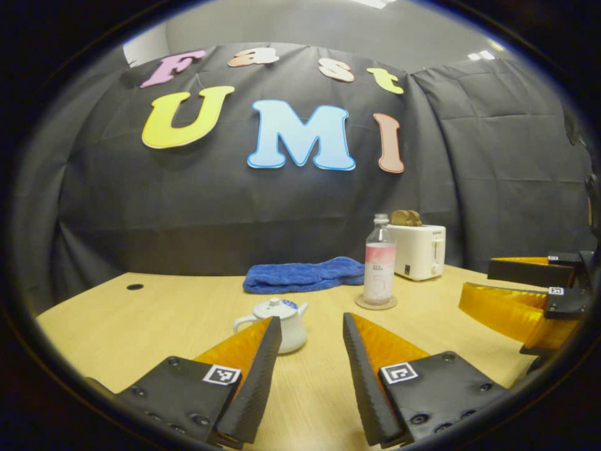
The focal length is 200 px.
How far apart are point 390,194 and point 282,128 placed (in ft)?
1.626

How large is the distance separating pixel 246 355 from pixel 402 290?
463mm

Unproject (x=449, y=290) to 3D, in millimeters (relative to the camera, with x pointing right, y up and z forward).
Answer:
(371, -182, 374)

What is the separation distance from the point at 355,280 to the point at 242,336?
0.467 meters

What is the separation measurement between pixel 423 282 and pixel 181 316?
598mm

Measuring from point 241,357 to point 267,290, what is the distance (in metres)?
0.413

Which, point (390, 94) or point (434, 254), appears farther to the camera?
point (390, 94)

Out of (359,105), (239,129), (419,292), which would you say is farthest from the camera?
(359,105)

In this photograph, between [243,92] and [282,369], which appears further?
[243,92]

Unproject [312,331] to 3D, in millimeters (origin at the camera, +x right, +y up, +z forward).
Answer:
(17, -196, 286)

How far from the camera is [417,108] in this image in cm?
73.2

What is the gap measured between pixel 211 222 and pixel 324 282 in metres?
0.401

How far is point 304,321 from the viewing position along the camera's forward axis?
0.322m

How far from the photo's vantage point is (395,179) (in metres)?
0.721

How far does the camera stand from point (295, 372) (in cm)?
17.8

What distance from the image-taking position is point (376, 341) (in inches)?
3.50

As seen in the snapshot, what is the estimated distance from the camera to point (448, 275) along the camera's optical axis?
48.5cm

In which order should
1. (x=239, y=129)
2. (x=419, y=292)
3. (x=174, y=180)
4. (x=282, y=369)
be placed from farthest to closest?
(x=239, y=129), (x=174, y=180), (x=419, y=292), (x=282, y=369)

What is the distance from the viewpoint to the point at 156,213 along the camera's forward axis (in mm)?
539

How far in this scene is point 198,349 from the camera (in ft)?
0.687

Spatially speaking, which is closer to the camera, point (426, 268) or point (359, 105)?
point (426, 268)

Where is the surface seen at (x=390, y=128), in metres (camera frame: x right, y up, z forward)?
(0.388, 0.492, 0.722)

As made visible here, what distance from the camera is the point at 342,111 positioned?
2.233 feet
